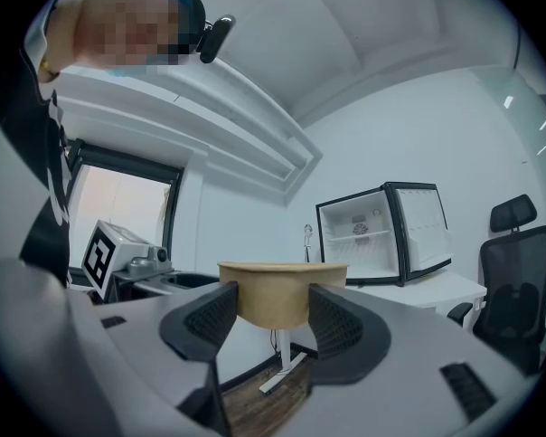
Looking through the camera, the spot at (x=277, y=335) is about 34 inches away.
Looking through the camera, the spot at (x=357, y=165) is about 40 inches away.
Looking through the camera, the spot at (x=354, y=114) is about 42 inches away.
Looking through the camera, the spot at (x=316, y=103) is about 56 inches away.
